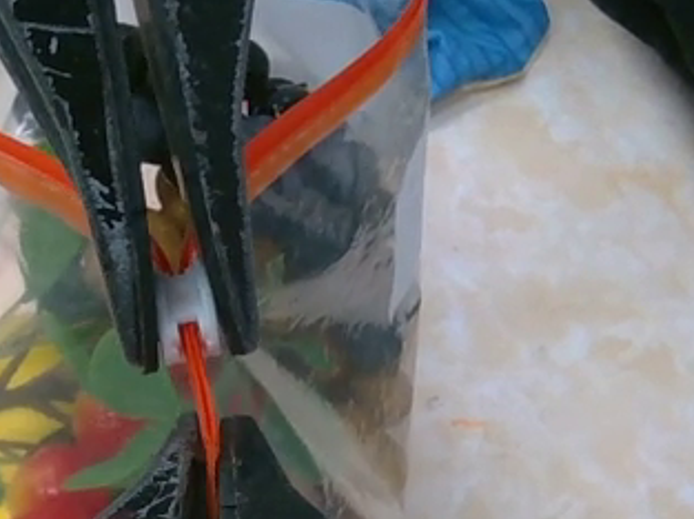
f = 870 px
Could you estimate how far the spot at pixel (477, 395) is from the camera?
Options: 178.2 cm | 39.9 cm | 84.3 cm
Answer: 39.9 cm
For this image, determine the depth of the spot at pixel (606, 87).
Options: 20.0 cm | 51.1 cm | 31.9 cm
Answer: 51.1 cm
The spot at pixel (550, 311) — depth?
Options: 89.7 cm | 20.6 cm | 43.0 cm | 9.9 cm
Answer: 43.0 cm
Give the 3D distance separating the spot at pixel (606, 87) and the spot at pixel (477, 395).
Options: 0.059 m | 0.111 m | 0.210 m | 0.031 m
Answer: 0.210 m
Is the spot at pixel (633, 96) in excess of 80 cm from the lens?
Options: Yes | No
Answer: No
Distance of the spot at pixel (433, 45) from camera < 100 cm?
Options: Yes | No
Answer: Yes
